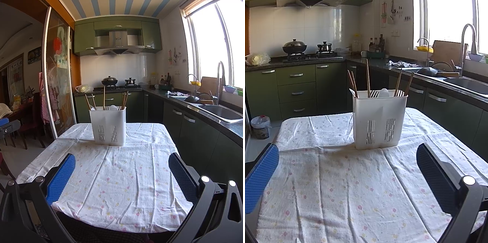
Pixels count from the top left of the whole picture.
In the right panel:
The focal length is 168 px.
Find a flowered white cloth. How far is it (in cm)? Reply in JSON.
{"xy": [349, 198], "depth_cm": 30.0}
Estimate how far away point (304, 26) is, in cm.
224.4
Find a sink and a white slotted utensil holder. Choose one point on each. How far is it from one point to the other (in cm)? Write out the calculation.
Sink: pixel (471, 85), depth ≈ 98.7 cm
White slotted utensil holder: pixel (379, 120), depth ≈ 43.6 cm
Difference across the image ≈ 84.7 cm
Depth difference = 98.7 - 43.6 = 55.1 cm
Distance = √(difference across the image² + depth difference²) = √(84.7² + 55.1²) = 101.0 cm
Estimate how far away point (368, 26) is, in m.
2.336
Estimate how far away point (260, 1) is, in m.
1.672
